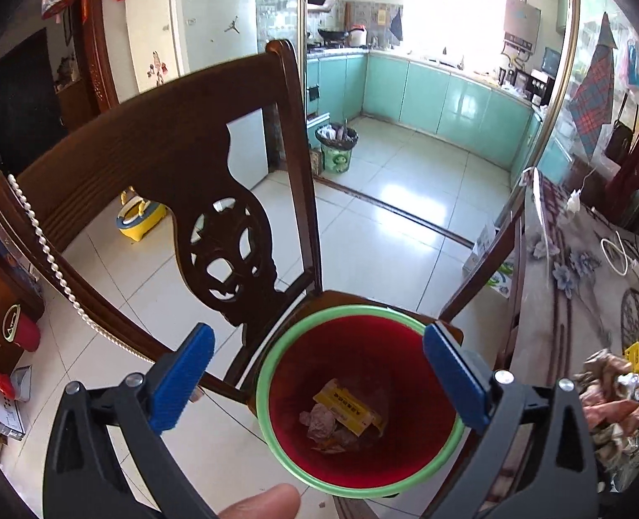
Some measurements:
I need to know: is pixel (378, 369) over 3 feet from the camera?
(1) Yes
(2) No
2
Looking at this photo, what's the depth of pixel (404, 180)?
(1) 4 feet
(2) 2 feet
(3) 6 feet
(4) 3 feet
3
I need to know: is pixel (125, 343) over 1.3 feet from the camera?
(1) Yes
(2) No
2
